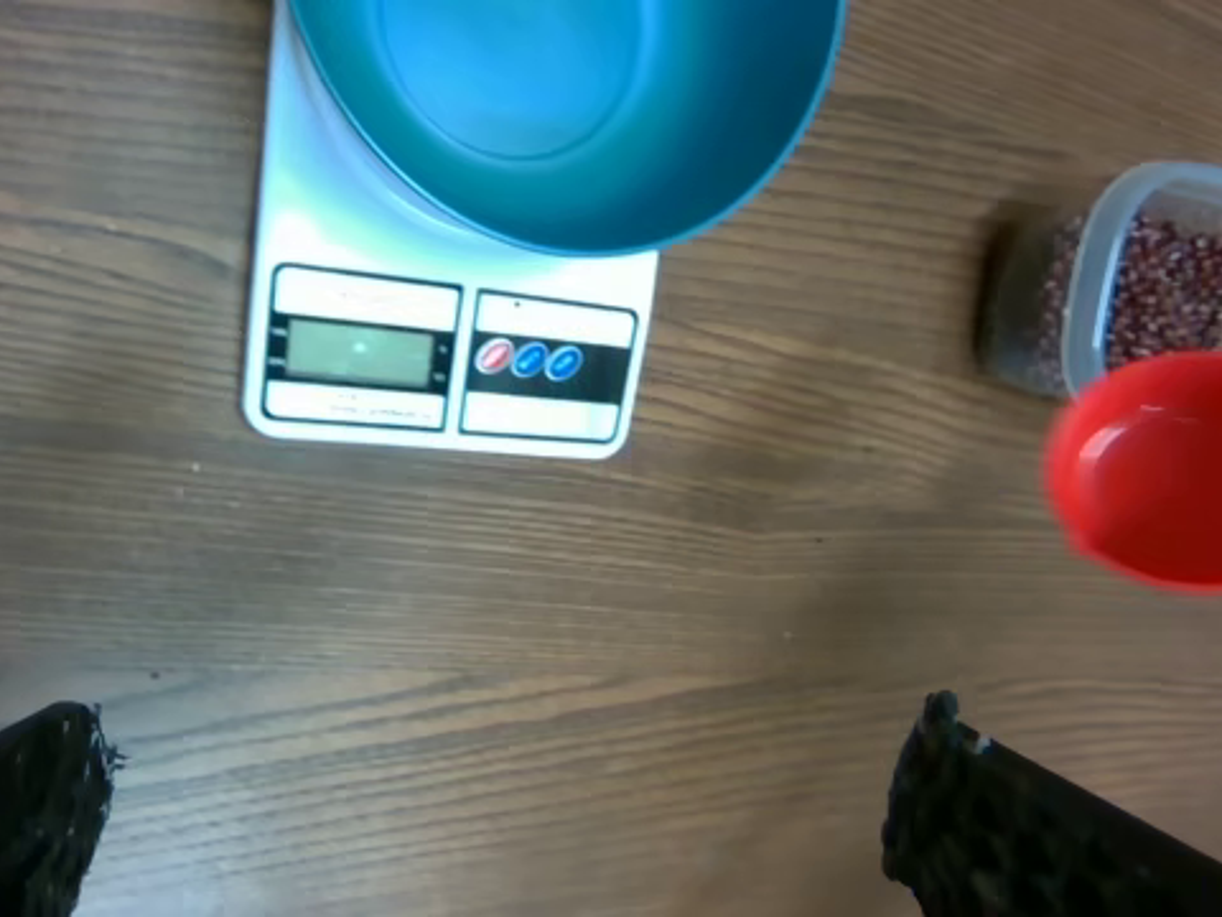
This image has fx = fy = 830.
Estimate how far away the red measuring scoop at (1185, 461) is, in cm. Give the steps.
True size ≈ 6.3 cm
Endpoints: (1185, 355), (1185, 589)
Size in pixels = 589 - 355 = 234 px
Depth = focal length × true size / size in pixels = 830 × 6.3 / 234 = 22.3 cm
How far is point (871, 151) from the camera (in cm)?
38.6
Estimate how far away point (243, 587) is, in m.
0.318
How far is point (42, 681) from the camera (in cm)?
29.8
